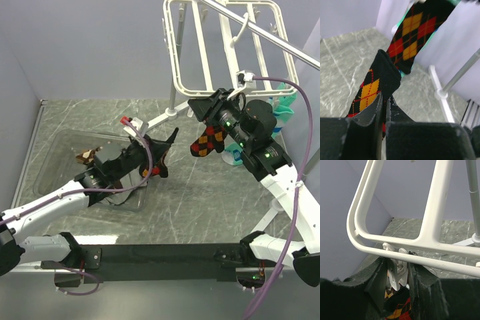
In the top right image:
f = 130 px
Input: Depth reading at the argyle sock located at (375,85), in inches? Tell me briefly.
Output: Estimated at 6.1 inches.
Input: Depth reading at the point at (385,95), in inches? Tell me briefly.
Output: Estimated at 5.6 inches.
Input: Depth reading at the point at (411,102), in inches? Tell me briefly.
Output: Estimated at 21.4 inches.
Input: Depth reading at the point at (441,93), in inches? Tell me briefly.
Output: Estimated at 23.8 inches.
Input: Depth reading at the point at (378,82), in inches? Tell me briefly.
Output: Estimated at 6.0 inches.
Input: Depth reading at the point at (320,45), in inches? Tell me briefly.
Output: Estimated at 22.0 inches.
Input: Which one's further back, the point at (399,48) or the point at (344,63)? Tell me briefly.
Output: The point at (344,63), it's more distant.
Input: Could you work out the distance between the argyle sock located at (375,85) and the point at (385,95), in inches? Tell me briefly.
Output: ~0.9 inches
